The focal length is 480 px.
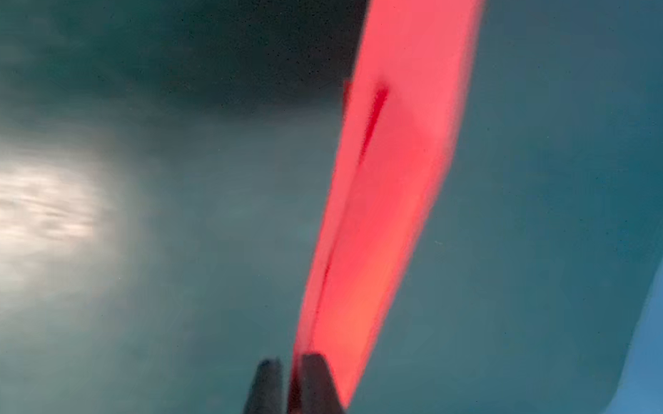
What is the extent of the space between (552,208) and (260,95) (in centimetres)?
20.5

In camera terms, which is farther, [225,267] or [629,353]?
[629,353]

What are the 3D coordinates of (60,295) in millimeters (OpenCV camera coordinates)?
(-91, 27, 158)

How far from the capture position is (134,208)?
160 mm

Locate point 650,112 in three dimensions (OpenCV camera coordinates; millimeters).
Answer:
(200, -59, 323)

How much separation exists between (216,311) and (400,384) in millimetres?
128

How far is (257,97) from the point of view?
16.8 cm

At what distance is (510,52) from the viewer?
0.23 m

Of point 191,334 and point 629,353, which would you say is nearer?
point 191,334

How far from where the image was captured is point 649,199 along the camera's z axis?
365mm

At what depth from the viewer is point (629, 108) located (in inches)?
12.10

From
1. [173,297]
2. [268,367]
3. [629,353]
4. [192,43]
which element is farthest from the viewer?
[629,353]

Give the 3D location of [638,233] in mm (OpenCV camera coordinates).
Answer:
(214, 13, 374)

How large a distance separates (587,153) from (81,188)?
0.912ft

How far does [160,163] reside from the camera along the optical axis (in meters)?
0.16

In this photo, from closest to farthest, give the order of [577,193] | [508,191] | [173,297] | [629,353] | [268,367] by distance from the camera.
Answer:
[268,367] → [173,297] → [508,191] → [577,193] → [629,353]

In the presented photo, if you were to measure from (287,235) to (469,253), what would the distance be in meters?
0.12

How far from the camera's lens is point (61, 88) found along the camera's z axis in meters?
0.13

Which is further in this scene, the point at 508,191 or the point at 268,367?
the point at 508,191

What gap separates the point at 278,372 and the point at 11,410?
5.02 inches

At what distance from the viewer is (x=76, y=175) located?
14.4 centimetres

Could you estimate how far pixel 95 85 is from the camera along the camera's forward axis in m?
0.14

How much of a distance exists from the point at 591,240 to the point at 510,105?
5.54 inches
